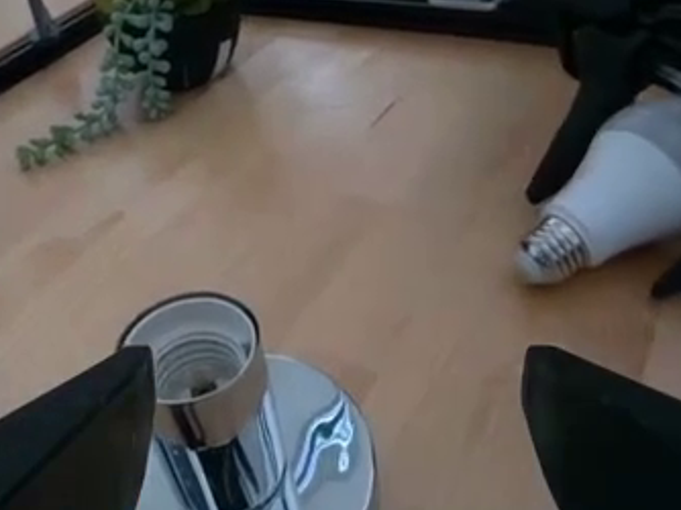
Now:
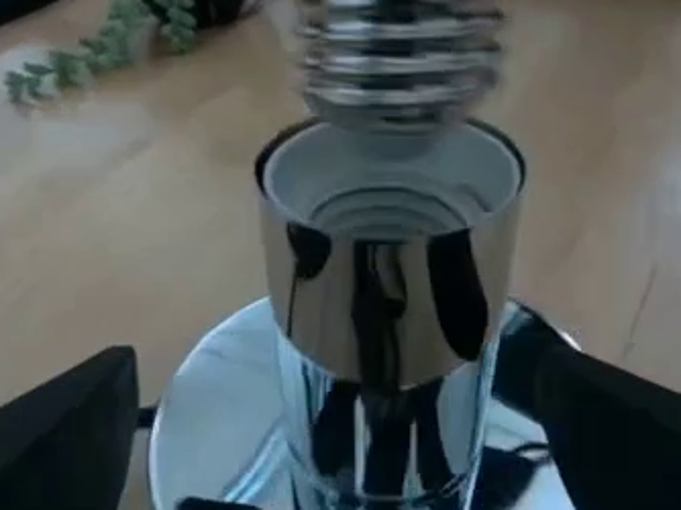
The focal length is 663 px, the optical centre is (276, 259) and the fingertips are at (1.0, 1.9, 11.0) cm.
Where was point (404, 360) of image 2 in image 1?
[205, 425]
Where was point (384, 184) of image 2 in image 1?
[199, 338]
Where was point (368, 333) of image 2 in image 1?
[179, 416]
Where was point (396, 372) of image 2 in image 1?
[202, 434]
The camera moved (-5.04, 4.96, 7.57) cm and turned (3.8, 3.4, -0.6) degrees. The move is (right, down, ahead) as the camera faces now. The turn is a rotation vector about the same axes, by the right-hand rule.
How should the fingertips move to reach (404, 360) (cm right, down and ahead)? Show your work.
Match in image 1: (205, 425)
Lens distortion: small
Without the rotation = (205, 425) rotated by (-3.8, -3.4, 0.6) degrees = (161, 473)
Parallax in x = 161 - 404 = -243 px
Pixels from centre = 161 - 276 = -115 px
Depth = (focal length * move right - pixels from centre * move ahead) / parallax = (663 * (-5.04) - (-115) * 7.57) / (-243) = (-3341.52 - (-870.55)) / (-243) = -2470.97 / (-243) = 10.2 cm
Right of the camera = (x - centre x) * depth / focal length = (404 - 276) * 10.2 / 663 = 2.0 cm
Down from the camera = (y - centre y) * depth / focal length = (360 - 259) * 10.2 / 663 = 1.6 cm
Offset = (right, down, depth) - fingertips = (2.0, 1.6, 10.2) - (1.0, 1.9, 11.0) = (1.0, -0.3, -0.8) cm
Would closing now pinch that exact spot? yes
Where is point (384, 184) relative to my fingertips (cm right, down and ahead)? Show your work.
Match in image 1: (199, 338)
Lens distortion: small
Without the rotation = (199, 338) rotated by (-3.8, -3.4, 0.6) degrees = (157, 383)
Parallax in x = 157 - 384 = -227 px
Pixels from centre = 157 - 276 = -119 px
Depth = (focal length * move right - pixels from centre * move ahead) / parallax = (663 * (-5.04) - (-119) * 7.57) / (-227) = (-3341.52 - (-900.83)) / (-227) = -2440.69 / (-227) = 10.8 cm
Right of the camera = (x - centre x) * depth / focal length = (384 - 276) * 10.8 / 663 = 1.8 cm
Down from the camera = (y - centre y) * depth / focal length = (184 - 259) * 10.8 / 663 = -1.2 cm
Offset = (right, down, depth) - fingertips = (1.8, -1.2, 10.8) - (1.0, 1.9, 11.0) = (0.8, -3.1, -0.2) cm
Would closing now pinch that exact spot? no
